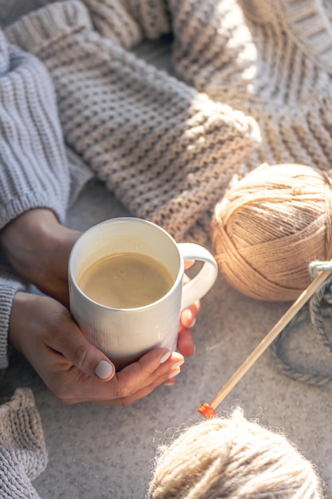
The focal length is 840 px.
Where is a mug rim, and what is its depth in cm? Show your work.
Location: (118, 221)
Endpoints: (68, 265), (184, 263)
Apparent size = sqrt((184 - 68)^2 + (265 - 263)^2) = 116 px
Physical size: about 7.9 cm
Depth = focal length * physical size / apparent size = 840 * 7.9 / 116 = 57.2 cm
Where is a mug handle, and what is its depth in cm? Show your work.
Location: (201, 276)
Endpoints: (192, 304), (199, 245)
Apparent size = sqrt((199 - 192)^2 + (304 - 245)^2) = 59 px
Physical size: about 4.5 cm
Depth = focal length * physical size / apparent size = 840 * 4.5 / 59 = 64.1 cm
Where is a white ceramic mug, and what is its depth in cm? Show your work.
Location: (145, 319)
Endpoints: (108, 357), (161, 228)
Apparent size = sqrt((161 - 108)^2 + (357 - 228)^2) = 139 px
Physical size: about 9.9 cm
Depth = focal length * physical size / apparent size = 840 * 9.9 / 139 = 59.8 cm
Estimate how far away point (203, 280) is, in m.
0.636
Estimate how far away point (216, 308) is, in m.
0.752
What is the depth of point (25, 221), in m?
0.730
